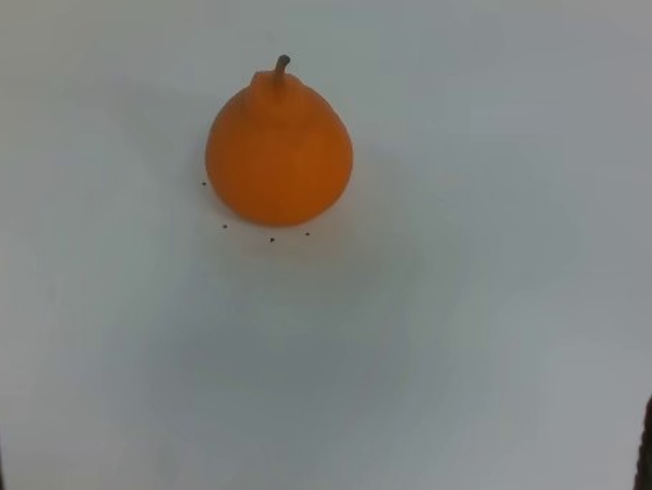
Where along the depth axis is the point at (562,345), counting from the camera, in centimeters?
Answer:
~45.9 cm.
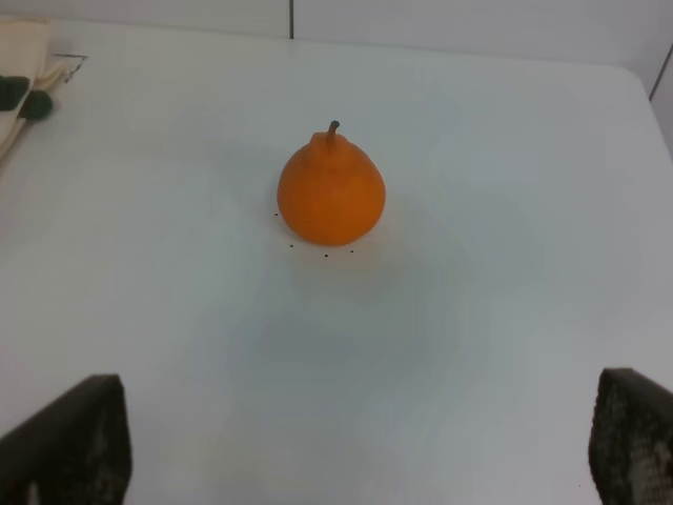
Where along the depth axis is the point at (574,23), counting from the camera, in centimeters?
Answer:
~65.1 cm.
